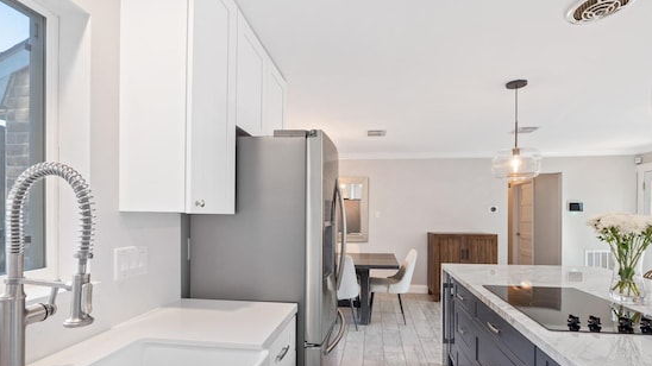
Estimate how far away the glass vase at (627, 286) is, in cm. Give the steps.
Endpoints: (640, 260), (640, 304)
Actual size ≈ 22.1 cm
Size in pixels = 304 - 260 = 44 px
Focal length ≈ 320 px
Distance from the camera = focal length · actual size / size in pixels = 320 · 22.1 / 44 = 160.7 cm
